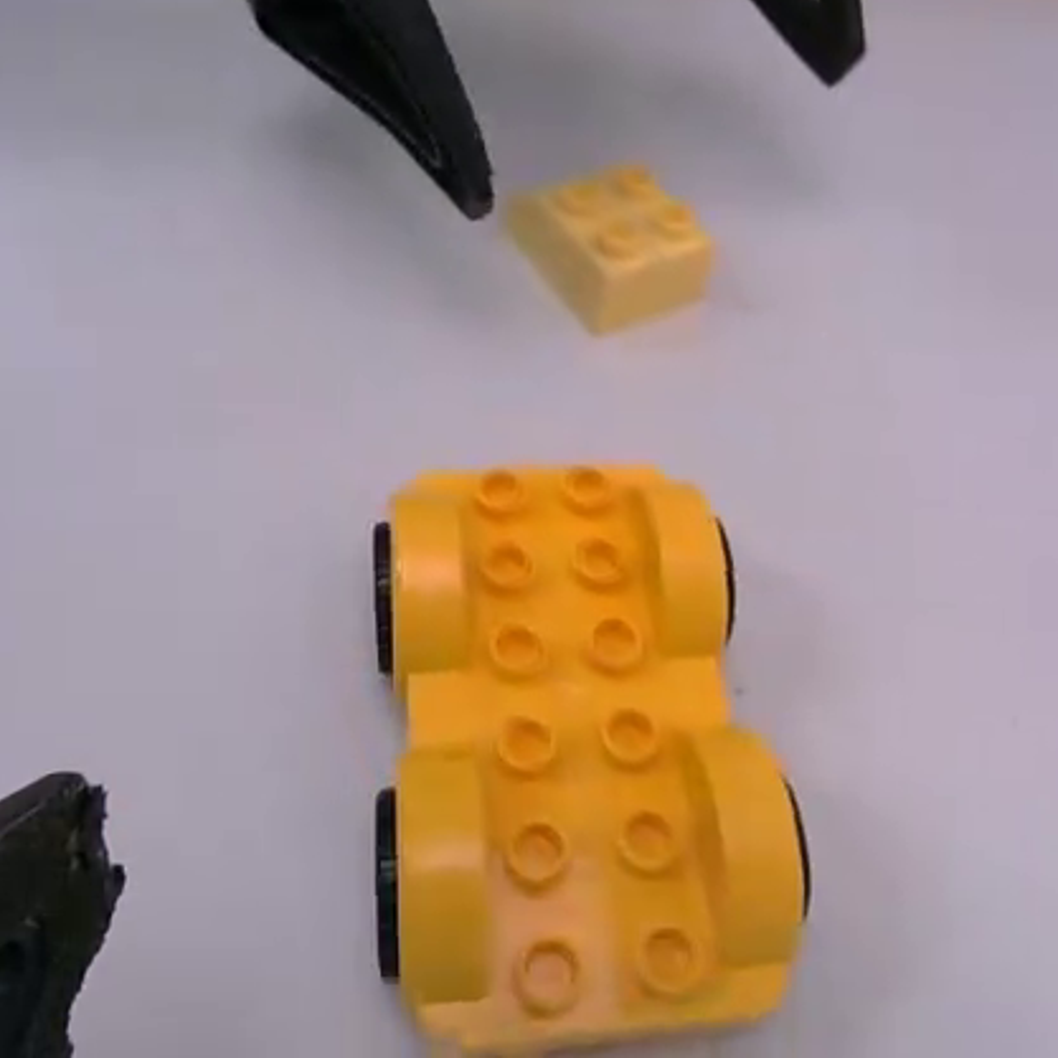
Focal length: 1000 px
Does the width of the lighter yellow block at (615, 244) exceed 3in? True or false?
false
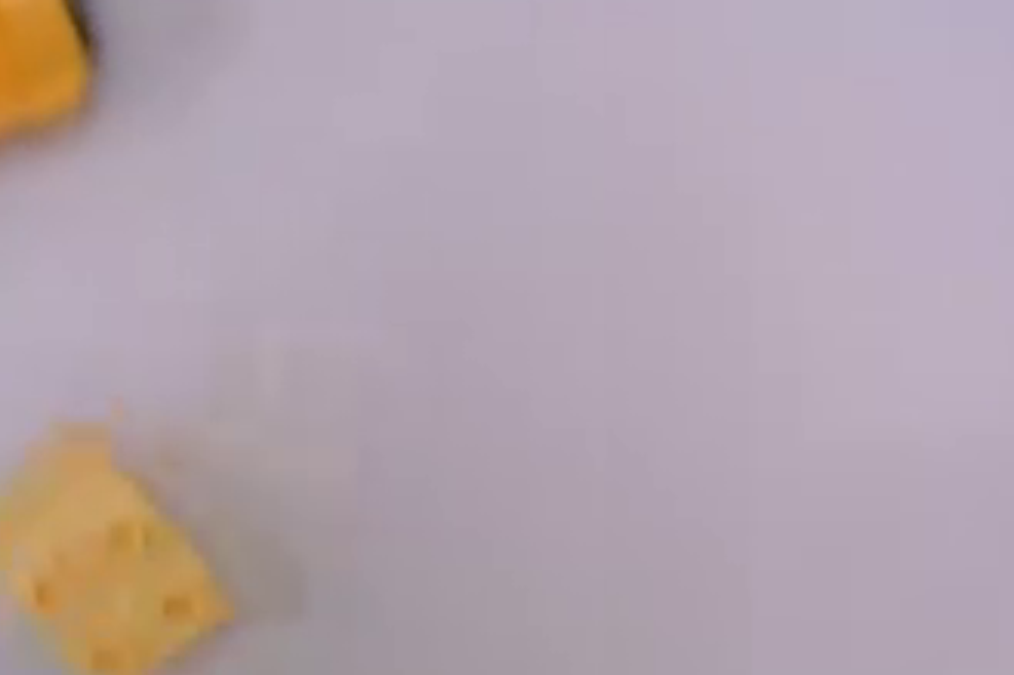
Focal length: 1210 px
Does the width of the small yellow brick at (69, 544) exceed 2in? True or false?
false
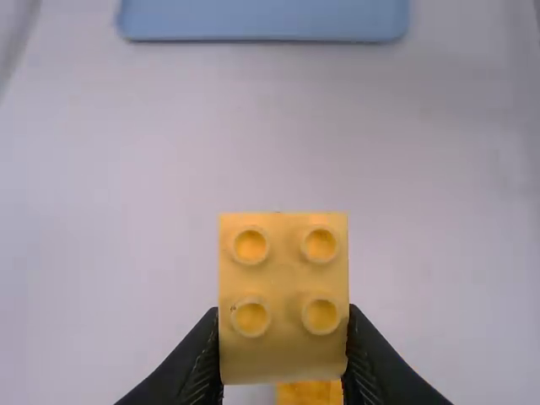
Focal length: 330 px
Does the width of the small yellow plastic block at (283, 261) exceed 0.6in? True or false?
true
